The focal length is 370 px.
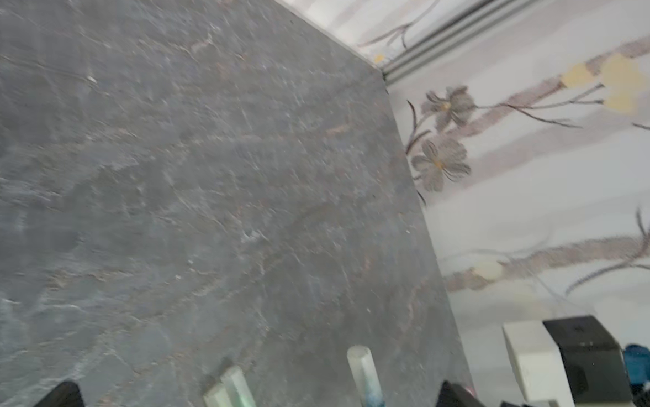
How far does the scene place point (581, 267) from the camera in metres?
0.676

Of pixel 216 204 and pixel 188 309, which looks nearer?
pixel 188 309

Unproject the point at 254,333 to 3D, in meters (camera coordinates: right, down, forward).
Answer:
(-0.058, 0.099, 0.300)

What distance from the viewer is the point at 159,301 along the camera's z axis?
23.7 cm

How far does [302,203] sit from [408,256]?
0.251 m

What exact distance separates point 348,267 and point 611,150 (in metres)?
0.483

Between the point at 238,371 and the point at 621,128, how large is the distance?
676 millimetres

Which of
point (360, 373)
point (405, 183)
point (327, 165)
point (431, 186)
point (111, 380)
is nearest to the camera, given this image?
point (111, 380)

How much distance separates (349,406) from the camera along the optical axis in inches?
14.68

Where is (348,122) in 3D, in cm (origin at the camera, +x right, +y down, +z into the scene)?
(3.2, -11.4, 56.7)

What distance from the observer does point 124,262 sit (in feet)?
0.732

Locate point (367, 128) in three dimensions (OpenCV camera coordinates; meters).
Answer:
(0.065, -0.115, 0.620)

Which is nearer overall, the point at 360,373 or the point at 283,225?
the point at 360,373

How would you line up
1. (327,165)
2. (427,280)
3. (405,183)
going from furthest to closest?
(405,183) > (427,280) > (327,165)

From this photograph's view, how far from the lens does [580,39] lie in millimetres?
678

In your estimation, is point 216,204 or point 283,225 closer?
point 216,204

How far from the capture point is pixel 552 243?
0.695m

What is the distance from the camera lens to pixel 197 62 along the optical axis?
33.1cm

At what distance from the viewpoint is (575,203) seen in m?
0.681

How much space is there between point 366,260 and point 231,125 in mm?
240

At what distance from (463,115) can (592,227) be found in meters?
0.266

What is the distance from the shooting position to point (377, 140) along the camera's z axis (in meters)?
0.636

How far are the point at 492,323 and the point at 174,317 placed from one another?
0.647 m
